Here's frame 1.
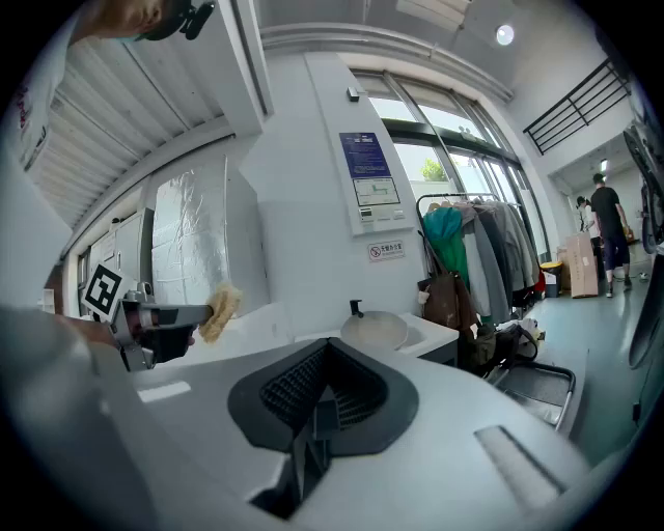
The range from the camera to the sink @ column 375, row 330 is 779 mm.
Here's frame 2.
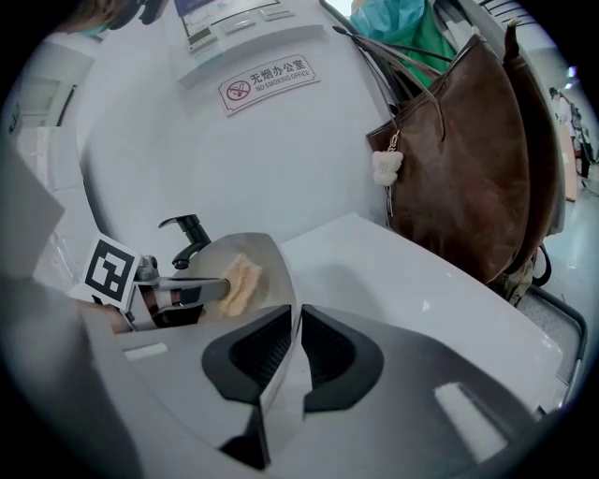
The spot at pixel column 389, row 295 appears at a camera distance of 133 mm.
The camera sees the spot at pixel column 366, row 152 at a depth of 316 mm.
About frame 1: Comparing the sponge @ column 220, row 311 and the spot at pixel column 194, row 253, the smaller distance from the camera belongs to the sponge @ column 220, row 311.
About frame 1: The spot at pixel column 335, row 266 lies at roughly 945 mm from the camera.
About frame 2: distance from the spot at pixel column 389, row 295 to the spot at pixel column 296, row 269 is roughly 157 mm
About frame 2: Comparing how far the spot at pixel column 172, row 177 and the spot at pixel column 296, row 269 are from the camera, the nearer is the spot at pixel column 296, row 269.
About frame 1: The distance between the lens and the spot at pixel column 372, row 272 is 957 mm.
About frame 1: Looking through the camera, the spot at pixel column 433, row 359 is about 499 mm away.
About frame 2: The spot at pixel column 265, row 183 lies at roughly 333 mm from the camera.
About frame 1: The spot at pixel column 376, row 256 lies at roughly 970 mm from the camera.
